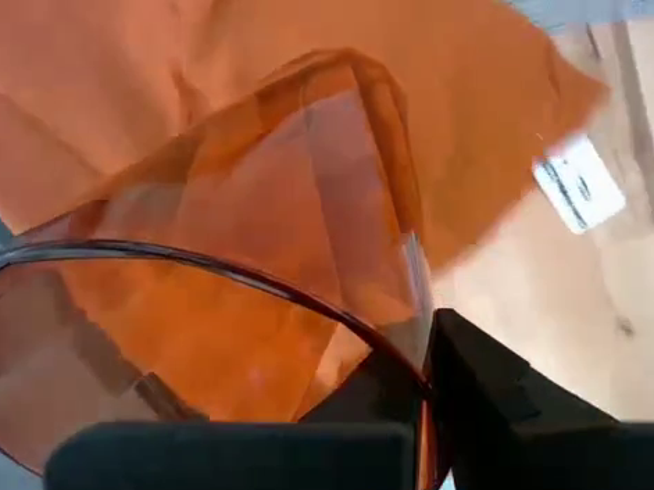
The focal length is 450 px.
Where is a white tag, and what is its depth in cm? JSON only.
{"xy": [574, 178], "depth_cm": 26.0}
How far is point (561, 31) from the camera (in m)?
0.237
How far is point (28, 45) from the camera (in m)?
0.288
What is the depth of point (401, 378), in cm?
7.0
